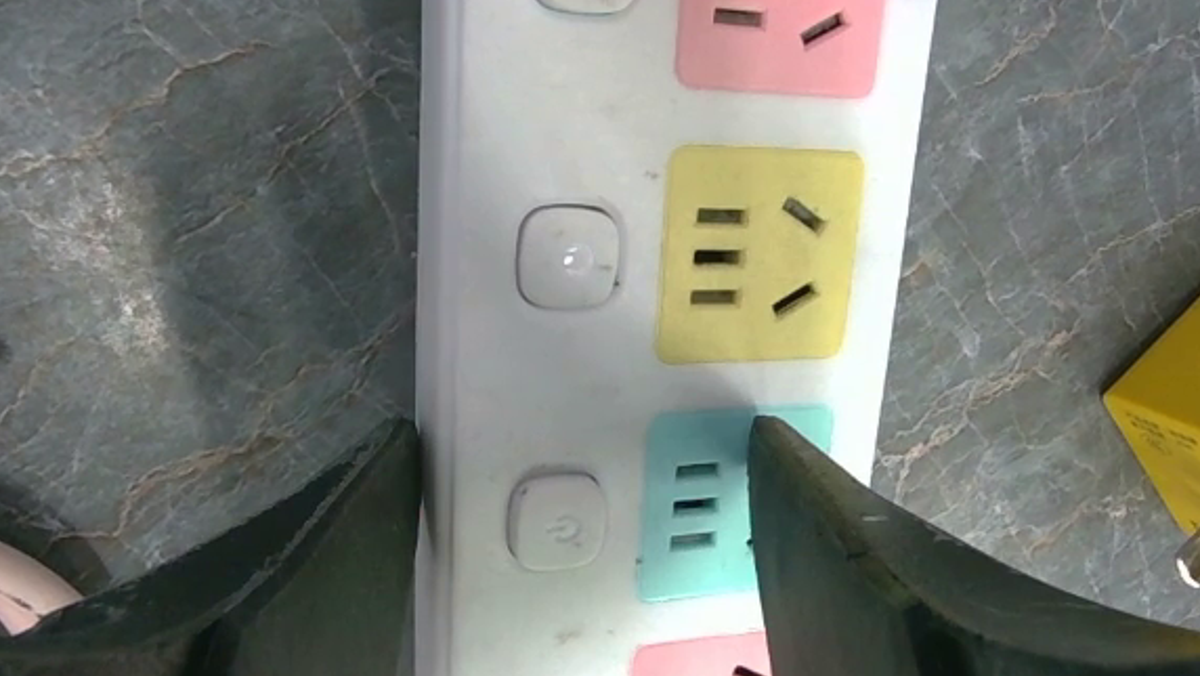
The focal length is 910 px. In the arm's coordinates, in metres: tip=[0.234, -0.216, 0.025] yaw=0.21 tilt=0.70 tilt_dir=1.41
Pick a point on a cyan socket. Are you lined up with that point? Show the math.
Cyan socket: at (697, 494)
Where the gripper would land if lowered vertically: (581, 442)
Gap right in the picture ≈ 0.018 m
Gap up in the picture ≈ -0.009 m
Picture right, in the arm's axes = (cos(yaw), sin(yaw)) = (cos(0.21), sin(0.21)) = (0.978, 0.208)
Picture up, in the arm's axes = (-sin(yaw), cos(yaw)) = (-0.208, 0.978)
Move = gap right × picture right + gap up × picture up = 0.018 × (0.978, 0.208) + (-0.009) × (-0.208, 0.978) = (0.019, -0.005) m
Goal = tip + move = (0.234, -0.216) + (0.019, -0.005) = (0.253, -0.221) m
Length of the move = √(0.019² + (-0.005)²) = 0.01965 m
Lined up (within 0.02 m)? 0.01965 < 0.02, so yes
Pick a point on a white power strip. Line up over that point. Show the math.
White power strip: at (477, 137)
Where the gripper would land if lowered vertically: (581, 442)
Gap right in the picture ≈ -0.016 m
Gap up in the picture ≈ 0.049 m
Picture right, in the arm's axes = (cos(yaw), sin(yaw)) = (cos(0.21), sin(0.21)) = (0.978, 0.208)
Picture up, in the arm's axes = (-sin(yaw), cos(yaw)) = (-0.208, 0.978)
Move = gap right × picture right + gap up × picture up = -0.016 × (0.978, 0.208) + 0.049 × (-0.208, 0.978) = (-0.026, 0.045) m
Goal = tip + move = (0.234, -0.216) + (-0.026, 0.045) = (0.208, -0.171) m
Length of the move = √((-0.026)² + 0.045²) = 0.052 m
Lined up before moving (within 0.02 m)? 0.052 ≥ 0.02, so no
